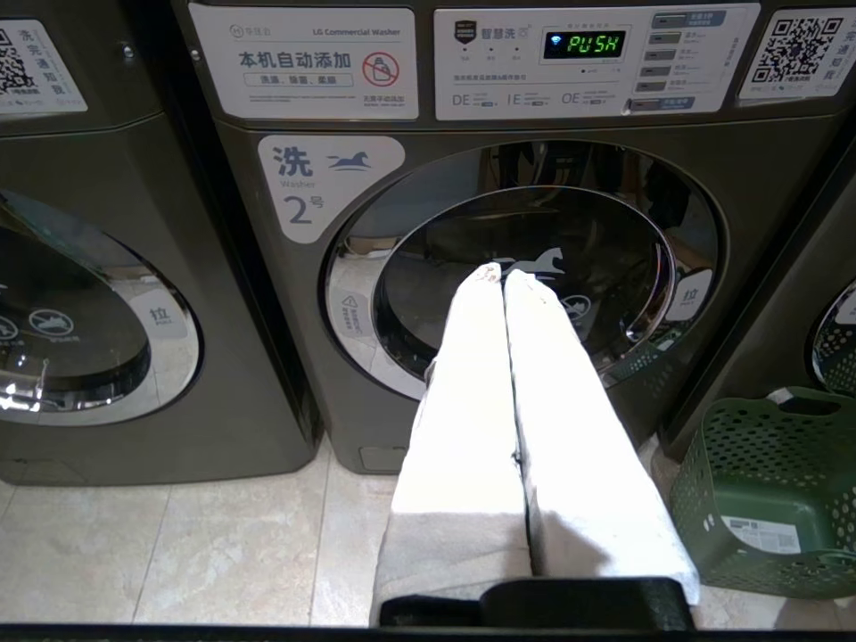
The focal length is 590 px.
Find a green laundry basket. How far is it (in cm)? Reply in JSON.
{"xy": [813, 499], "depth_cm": 119.9}
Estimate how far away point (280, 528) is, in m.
1.205
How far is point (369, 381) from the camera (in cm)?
94.4
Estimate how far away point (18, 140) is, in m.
0.575
